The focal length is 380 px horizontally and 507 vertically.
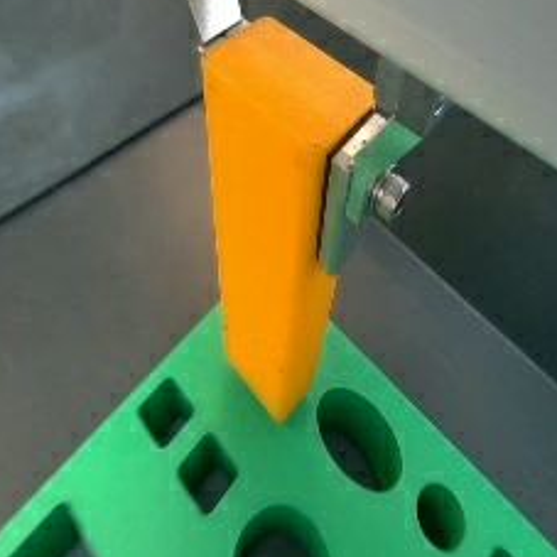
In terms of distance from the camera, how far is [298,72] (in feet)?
0.40

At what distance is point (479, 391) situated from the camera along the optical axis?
307 mm

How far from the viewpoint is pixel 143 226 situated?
0.37 meters

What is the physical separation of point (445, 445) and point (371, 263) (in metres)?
0.15

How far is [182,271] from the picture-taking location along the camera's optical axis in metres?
0.35

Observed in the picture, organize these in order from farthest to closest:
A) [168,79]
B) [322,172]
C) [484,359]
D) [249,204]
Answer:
1. [168,79]
2. [484,359]
3. [249,204]
4. [322,172]

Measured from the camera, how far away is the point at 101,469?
21.4 cm

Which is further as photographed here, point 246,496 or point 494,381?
point 494,381

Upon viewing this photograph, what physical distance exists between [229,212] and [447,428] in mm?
228

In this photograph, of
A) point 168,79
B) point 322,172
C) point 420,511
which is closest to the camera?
point 322,172

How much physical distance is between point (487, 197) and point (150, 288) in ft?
0.94

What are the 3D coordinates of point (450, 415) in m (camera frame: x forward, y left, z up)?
(0.296, -0.130, -0.078)

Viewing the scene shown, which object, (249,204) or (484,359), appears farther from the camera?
(484,359)

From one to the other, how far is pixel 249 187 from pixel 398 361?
224mm

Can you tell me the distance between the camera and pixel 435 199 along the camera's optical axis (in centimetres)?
34.0

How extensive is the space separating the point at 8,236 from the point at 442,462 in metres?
0.39

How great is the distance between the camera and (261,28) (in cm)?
13.1

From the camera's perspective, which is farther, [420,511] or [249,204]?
[420,511]

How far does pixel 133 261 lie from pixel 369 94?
28.3cm

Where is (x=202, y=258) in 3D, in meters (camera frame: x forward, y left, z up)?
(0.354, 0.071, 0.014)

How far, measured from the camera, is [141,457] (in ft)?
0.72

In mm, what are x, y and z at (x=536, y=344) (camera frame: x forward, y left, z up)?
(316, -207, -40)

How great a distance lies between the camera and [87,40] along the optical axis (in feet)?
1.32
